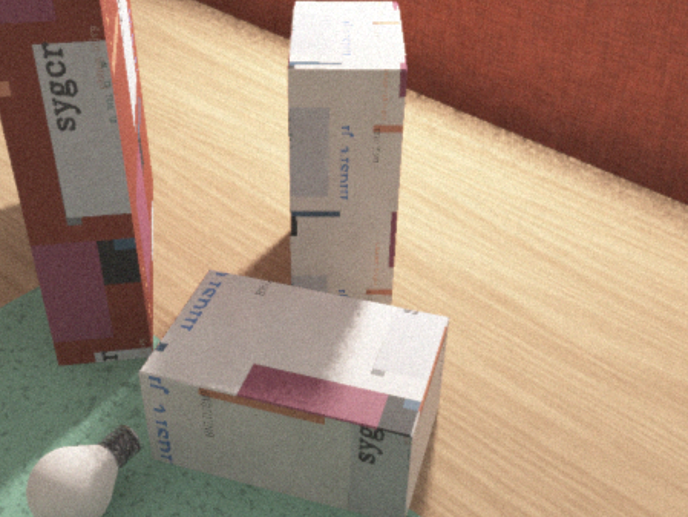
Question: What depth does the camera see the box located at (345,146) at? Use millimeters.
Answer: 482 millimeters

Question: Quick one: depth of the surface at (379,120)? Use millimeters.
Answer: 473 millimeters

Question: Distance from camera to the bulb located at (78,480): does it exceed 200 millimeters?
Answer: yes

Question: How far off is the surface at (153,200) from whoever took this picture? Use millimeters.
Answer: 646 millimeters

Question: Looking at this photo, is the surface at (104,468) or the surface at (458,117) farther from where the picture was taken?
Answer: the surface at (458,117)

